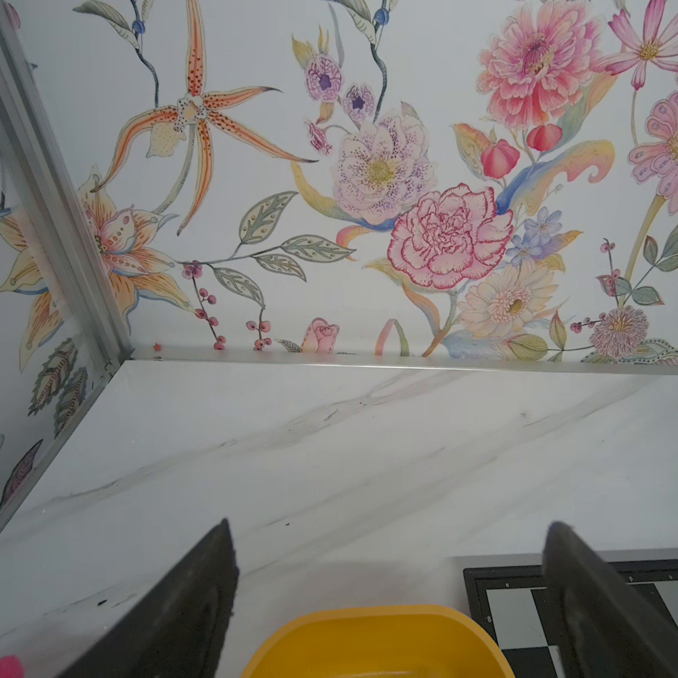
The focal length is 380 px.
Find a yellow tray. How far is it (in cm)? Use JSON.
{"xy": [409, 641], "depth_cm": 25.6}
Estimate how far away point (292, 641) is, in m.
0.233
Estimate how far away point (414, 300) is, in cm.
53.2
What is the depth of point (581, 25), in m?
0.376
